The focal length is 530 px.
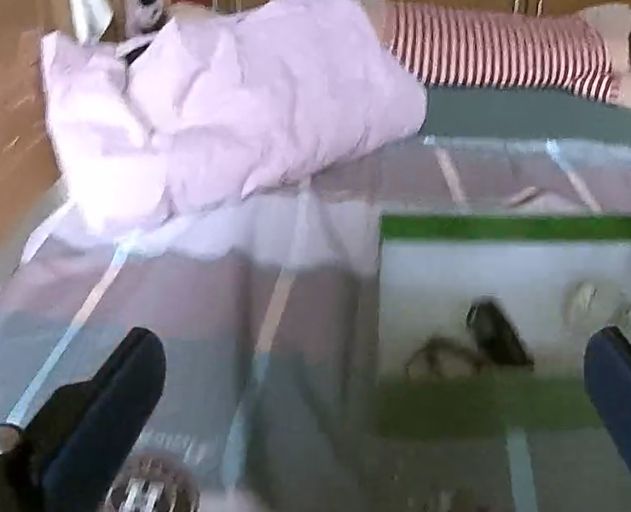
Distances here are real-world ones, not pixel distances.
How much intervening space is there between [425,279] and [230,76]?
0.36 metres

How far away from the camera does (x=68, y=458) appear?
3.01 inches

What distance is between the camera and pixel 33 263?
0.53 metres

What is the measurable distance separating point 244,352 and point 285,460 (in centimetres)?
10.9

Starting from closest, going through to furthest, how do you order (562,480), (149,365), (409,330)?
(149,365)
(562,480)
(409,330)

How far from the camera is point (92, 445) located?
84 mm

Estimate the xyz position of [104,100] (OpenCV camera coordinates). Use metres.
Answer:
(-0.262, -0.181, 0.585)

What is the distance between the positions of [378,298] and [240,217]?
0.24 m

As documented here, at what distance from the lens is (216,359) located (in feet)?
1.40

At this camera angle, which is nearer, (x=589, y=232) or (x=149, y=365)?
(x=149, y=365)

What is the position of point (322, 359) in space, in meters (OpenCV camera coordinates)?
(0.005, 0.086, 0.430)

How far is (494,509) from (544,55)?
962 mm

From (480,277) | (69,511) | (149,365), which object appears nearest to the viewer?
(69,511)

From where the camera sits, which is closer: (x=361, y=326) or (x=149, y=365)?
(x=149, y=365)

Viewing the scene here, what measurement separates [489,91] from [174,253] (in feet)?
2.47

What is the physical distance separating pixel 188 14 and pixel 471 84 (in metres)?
0.60

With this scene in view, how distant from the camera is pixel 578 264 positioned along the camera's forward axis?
47.8 cm

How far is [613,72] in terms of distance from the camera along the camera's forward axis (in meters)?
0.93

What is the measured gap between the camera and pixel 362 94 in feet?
2.31

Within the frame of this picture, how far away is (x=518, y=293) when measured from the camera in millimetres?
477

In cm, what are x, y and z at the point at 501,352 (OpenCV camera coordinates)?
(14.8, 8.1, 40.0)

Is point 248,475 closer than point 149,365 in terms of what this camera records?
No

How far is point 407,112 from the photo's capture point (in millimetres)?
745
